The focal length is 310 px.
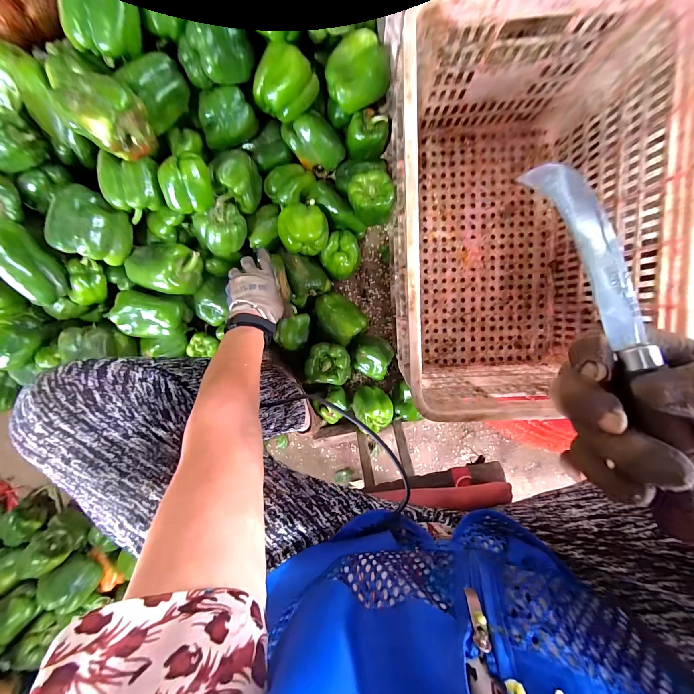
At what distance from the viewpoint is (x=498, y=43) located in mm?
423

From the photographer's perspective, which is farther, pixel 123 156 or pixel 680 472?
pixel 123 156

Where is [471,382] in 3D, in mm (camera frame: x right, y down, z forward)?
(224, 63, 557)

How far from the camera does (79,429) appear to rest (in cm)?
26.9

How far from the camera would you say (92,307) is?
2.019 ft

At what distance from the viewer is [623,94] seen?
0.456 metres

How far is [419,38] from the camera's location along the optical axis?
406 millimetres

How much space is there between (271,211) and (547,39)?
48.5cm

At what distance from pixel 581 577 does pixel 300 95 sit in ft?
2.347

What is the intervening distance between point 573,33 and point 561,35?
13 mm

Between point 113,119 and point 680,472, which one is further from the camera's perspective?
point 113,119

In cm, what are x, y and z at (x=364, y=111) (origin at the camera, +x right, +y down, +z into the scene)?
(3.2, -43.0, 56.4)

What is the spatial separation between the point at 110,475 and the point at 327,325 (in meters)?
0.424

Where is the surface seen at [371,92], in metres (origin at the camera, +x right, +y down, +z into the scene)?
(0.042, -0.429, 0.520)

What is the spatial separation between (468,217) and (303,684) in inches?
27.89

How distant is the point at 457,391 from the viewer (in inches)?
19.78

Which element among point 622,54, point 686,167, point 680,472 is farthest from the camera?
point 622,54

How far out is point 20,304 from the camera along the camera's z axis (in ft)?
1.957

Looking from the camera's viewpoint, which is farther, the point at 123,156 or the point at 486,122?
the point at 486,122

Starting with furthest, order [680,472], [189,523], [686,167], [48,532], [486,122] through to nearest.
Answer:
[48,532] > [486,122] > [686,167] > [189,523] > [680,472]

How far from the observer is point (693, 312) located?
1.238 ft

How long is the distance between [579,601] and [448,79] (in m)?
0.649

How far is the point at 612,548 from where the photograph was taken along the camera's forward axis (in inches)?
9.85
